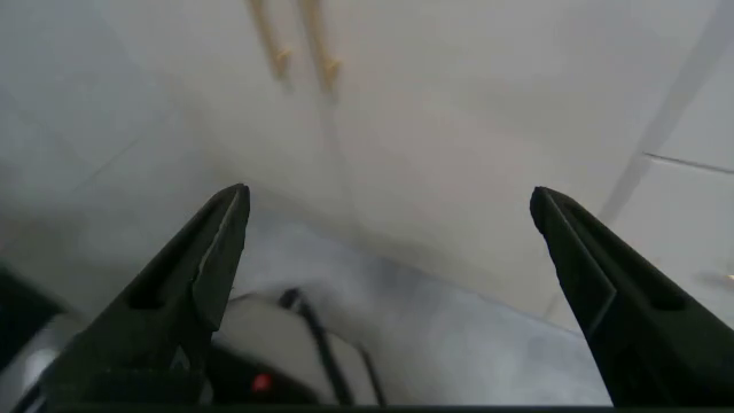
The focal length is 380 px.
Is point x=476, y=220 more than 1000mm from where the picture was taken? No.
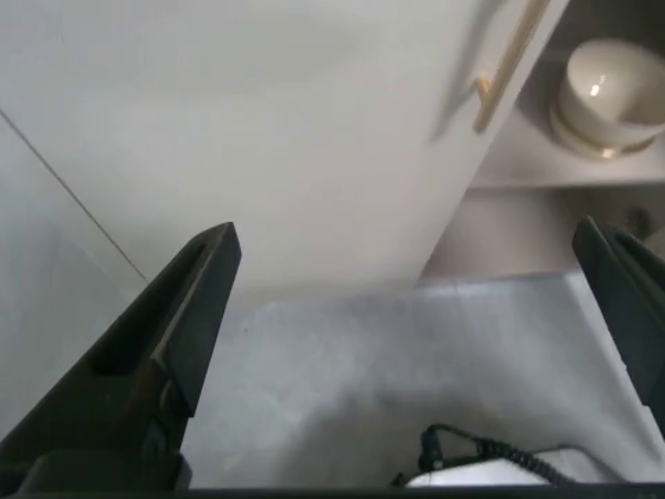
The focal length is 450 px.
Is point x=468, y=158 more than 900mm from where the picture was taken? No.
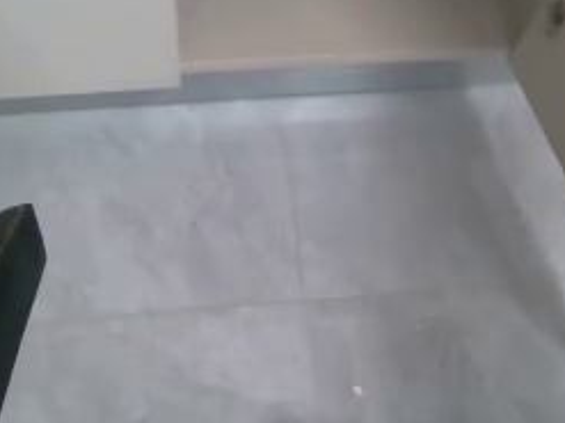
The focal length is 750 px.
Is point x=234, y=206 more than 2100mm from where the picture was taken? No.
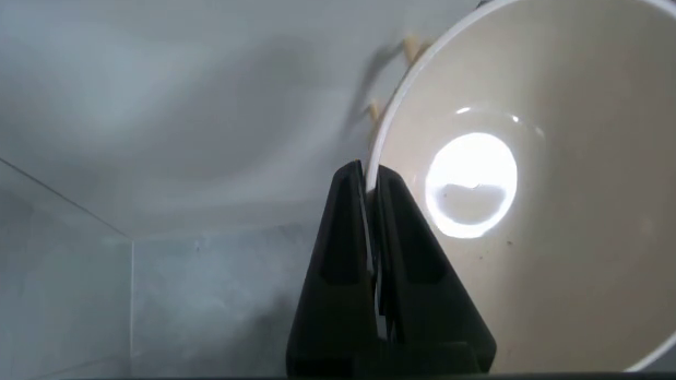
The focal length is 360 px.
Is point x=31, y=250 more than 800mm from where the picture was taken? No.
